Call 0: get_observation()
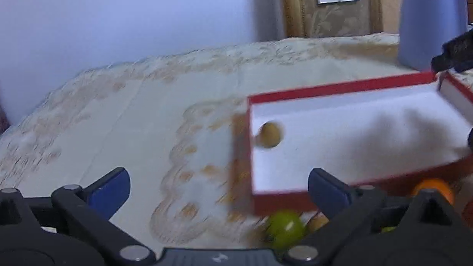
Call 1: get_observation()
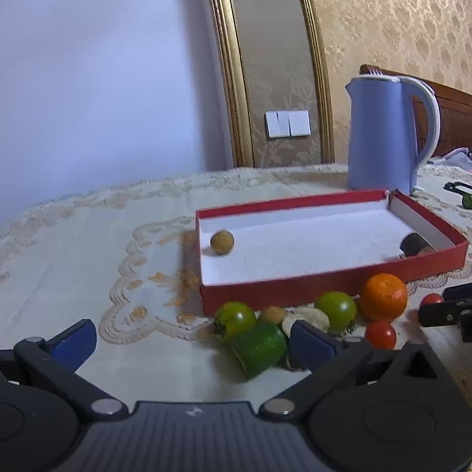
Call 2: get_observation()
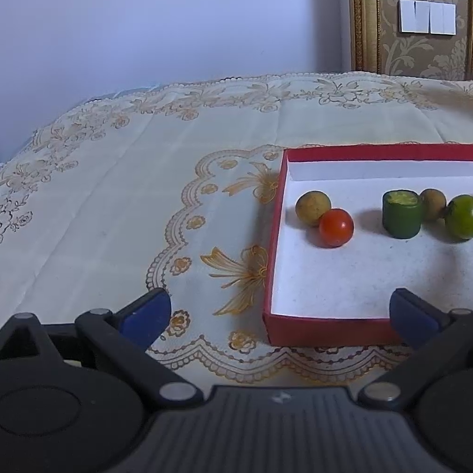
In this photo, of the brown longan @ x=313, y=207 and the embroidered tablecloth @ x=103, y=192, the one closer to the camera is the brown longan.
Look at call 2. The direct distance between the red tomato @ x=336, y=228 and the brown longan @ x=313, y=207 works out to 1 inch.
